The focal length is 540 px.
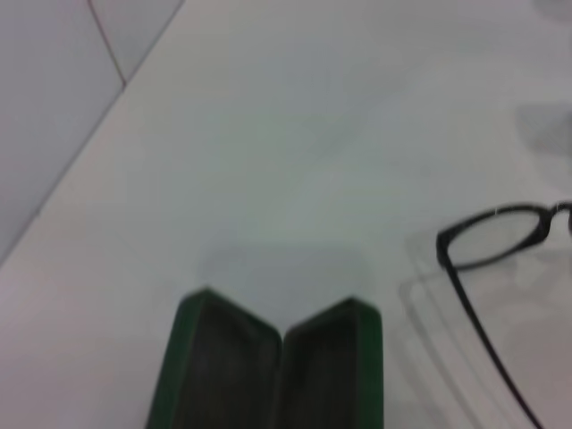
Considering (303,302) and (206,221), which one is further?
(206,221)

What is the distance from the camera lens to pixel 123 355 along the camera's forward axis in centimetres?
31.2

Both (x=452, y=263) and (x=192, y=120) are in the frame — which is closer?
(x=452, y=263)

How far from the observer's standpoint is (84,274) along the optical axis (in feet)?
1.144

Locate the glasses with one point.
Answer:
(492, 234)

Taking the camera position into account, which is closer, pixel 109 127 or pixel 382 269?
pixel 382 269

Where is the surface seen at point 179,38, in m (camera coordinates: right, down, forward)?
(-0.091, -0.160, 0.493)

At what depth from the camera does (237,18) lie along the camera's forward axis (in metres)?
0.505

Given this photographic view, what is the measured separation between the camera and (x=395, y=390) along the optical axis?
0.285 metres

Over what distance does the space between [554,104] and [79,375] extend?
366mm

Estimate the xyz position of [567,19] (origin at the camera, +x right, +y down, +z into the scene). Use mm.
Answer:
(239, -165, 456)

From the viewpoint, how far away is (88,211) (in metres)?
0.380

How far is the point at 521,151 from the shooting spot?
37.5 cm

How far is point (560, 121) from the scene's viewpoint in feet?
1.272

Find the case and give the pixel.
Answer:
(278, 366)

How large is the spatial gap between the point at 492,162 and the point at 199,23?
0.956 ft

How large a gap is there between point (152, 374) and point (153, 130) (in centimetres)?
19.8

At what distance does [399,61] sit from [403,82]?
27 millimetres

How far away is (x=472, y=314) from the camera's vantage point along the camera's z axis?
12.07 inches
